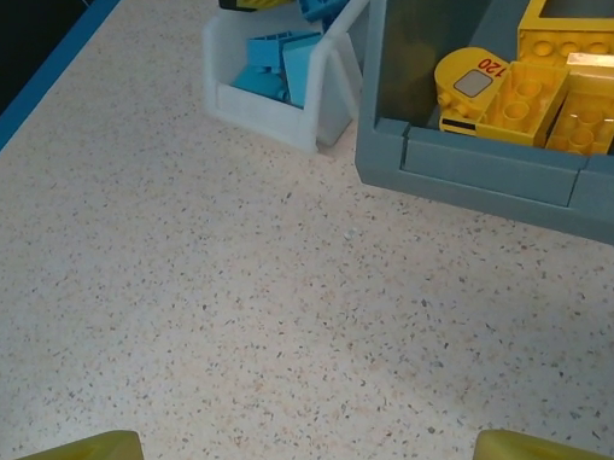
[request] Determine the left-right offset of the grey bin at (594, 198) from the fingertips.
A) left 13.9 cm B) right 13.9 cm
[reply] B
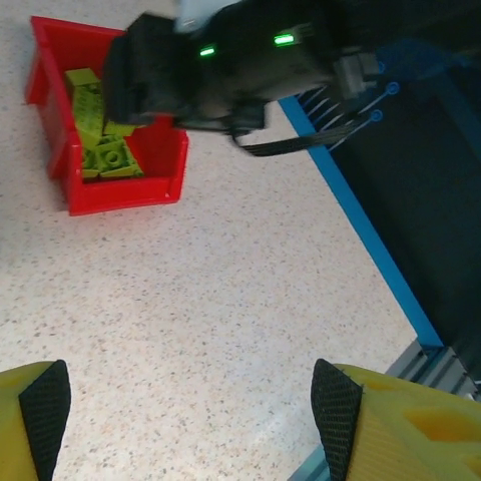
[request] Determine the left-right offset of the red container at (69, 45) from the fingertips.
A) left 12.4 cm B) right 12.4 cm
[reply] A
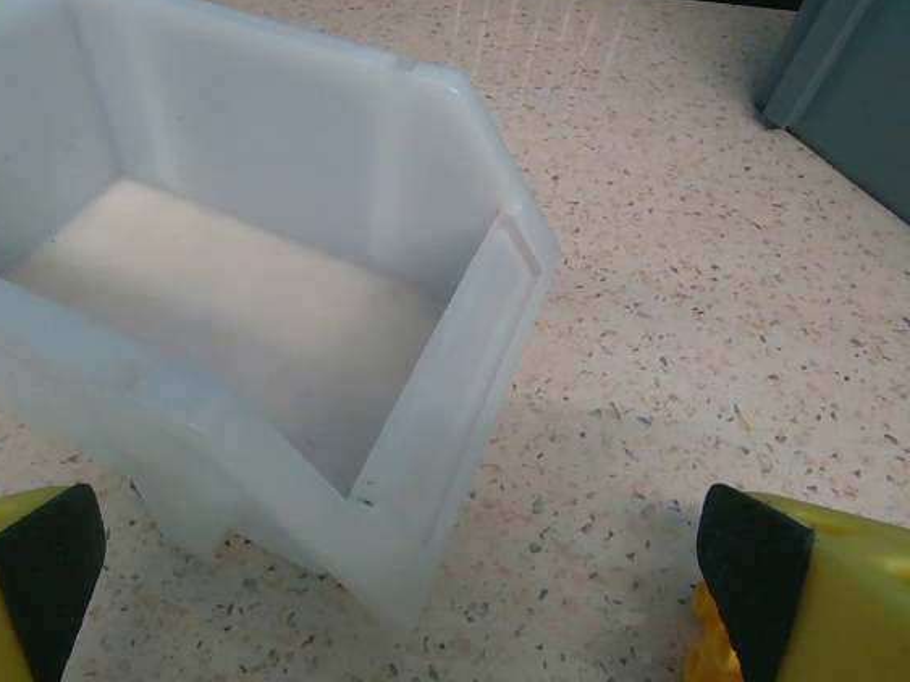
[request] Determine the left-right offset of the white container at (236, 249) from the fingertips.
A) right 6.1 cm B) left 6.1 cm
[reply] B
